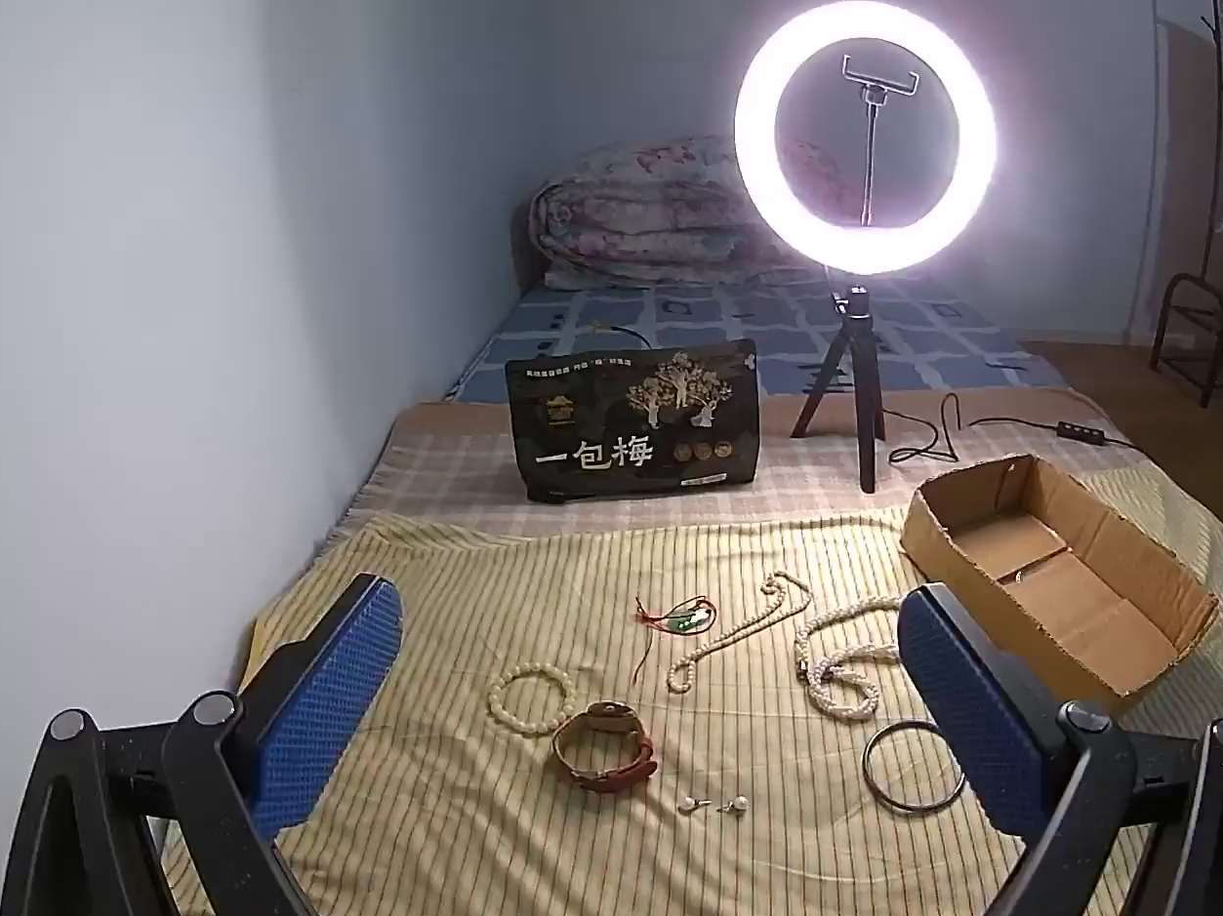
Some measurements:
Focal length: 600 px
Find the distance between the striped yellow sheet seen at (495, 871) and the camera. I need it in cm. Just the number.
25.7
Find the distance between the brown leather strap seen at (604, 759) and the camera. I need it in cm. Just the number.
33.1
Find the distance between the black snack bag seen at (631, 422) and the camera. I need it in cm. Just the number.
57.1
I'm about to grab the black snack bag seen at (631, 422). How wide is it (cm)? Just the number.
14.5
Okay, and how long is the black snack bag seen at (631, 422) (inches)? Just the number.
9.4
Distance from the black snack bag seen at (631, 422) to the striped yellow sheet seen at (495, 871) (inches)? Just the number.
16.0
